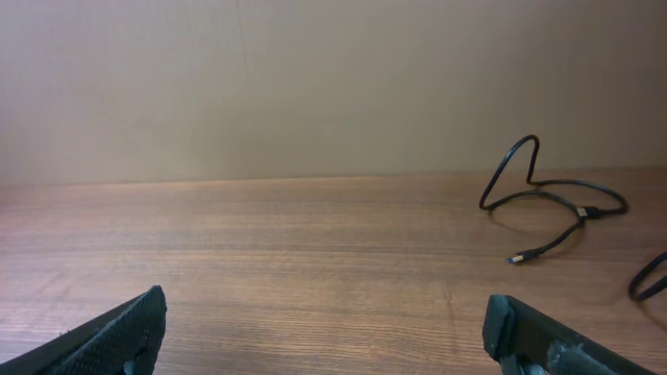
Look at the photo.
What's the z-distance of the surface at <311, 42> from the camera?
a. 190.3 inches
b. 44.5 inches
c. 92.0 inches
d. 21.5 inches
d. 21.5 inches
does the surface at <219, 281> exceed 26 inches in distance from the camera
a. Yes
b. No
b. No
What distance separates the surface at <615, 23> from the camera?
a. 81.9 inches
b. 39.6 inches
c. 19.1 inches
c. 19.1 inches
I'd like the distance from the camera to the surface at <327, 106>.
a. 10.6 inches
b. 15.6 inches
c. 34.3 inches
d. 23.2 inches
d. 23.2 inches
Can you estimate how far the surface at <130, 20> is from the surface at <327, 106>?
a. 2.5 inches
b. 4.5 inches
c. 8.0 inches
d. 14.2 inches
d. 14.2 inches
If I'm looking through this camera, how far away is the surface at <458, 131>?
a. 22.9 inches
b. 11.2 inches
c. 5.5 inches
a. 22.9 inches
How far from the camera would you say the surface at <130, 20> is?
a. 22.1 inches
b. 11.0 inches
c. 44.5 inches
a. 22.1 inches
